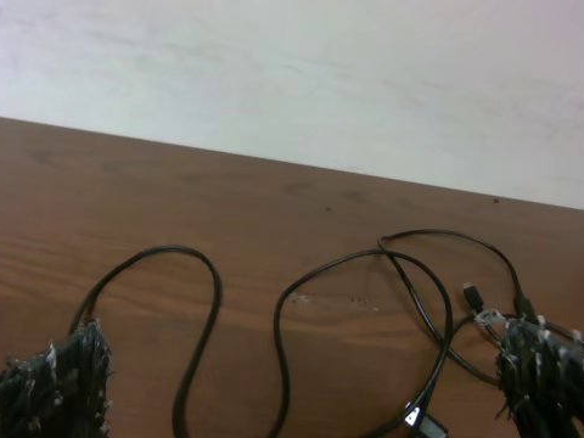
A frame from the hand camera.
Estimate depth: the surface at (260, 132).
58.4 cm.
Give me the range from the camera to the surface at (243, 409).
26.0 cm.
How long would a straight line from the pale wall at (274, 73) to the surface at (223, 301) be?
33.8 cm.
What's the distance from my viewpoint to the pale wall at (274, 73)?
54.1 cm.
Estimate how far from the lens the surface at (422, 73) is.
53.3 cm.
